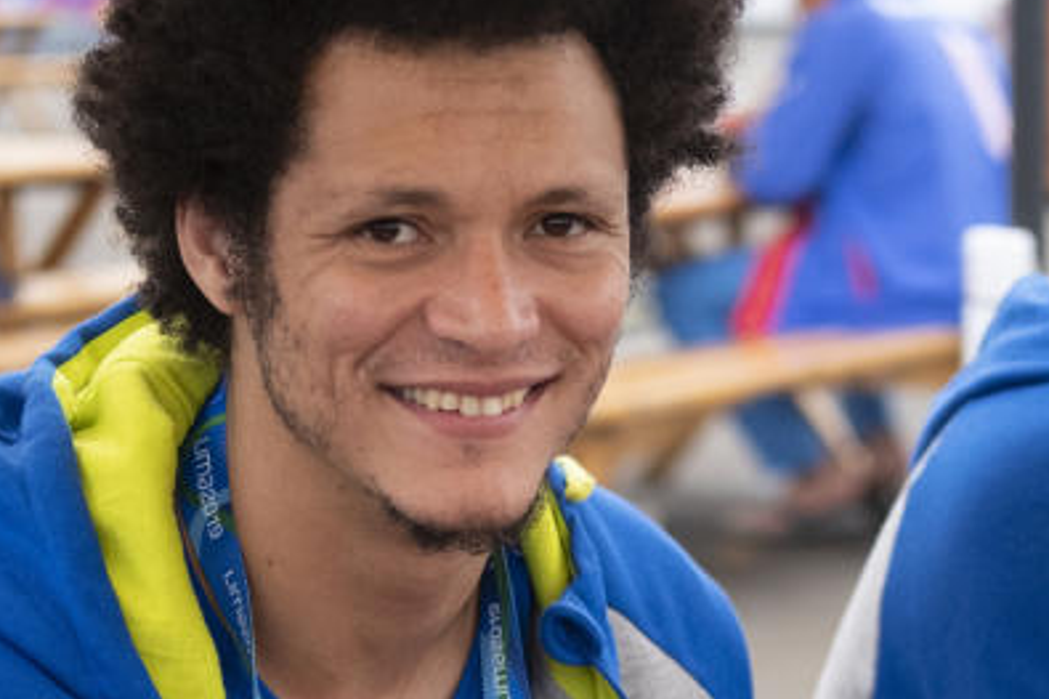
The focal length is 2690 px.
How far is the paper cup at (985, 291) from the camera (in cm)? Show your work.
Endpoints: (973, 226), (970, 360)
Real size ~ 21.9 cm
Size in the image = sqrt((973 - 970)**2 + (360 - 226)**2) = 134 px
Distance from the camera = focal length * real size / size in the image = 2690 * 21.9 / 134 = 439.6 cm
